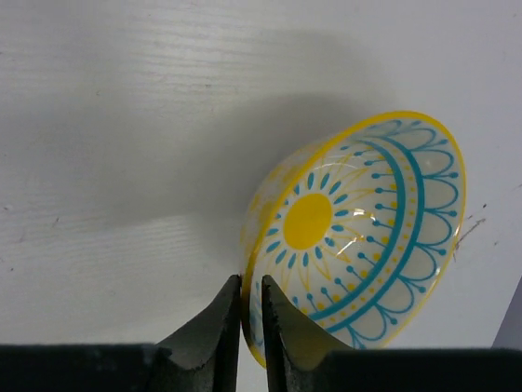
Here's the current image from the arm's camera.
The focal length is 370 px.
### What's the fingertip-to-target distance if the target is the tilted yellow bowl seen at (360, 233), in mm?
83 mm

